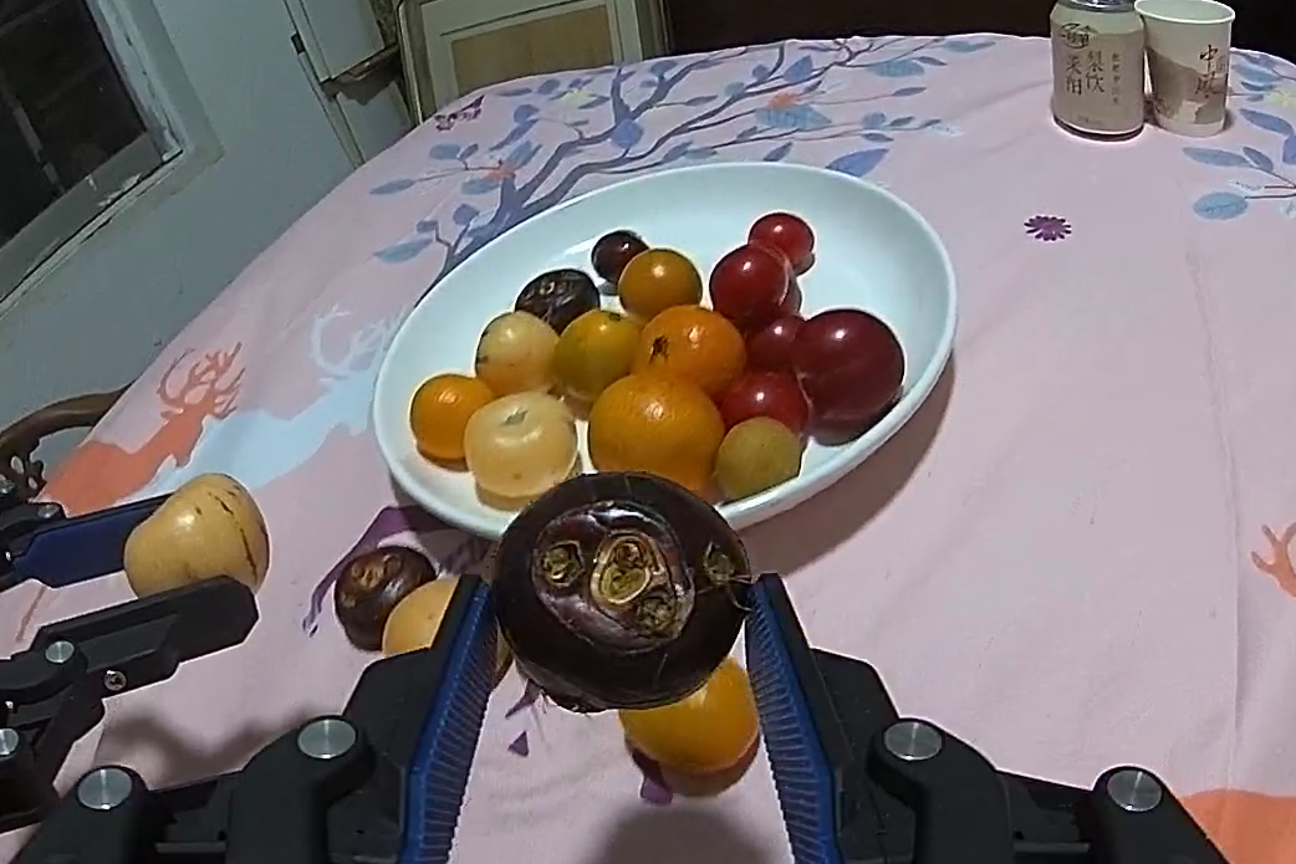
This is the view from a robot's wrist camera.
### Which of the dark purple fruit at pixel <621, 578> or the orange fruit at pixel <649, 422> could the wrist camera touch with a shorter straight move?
the dark purple fruit

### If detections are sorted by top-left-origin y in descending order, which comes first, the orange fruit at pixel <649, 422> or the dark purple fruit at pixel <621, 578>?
the dark purple fruit

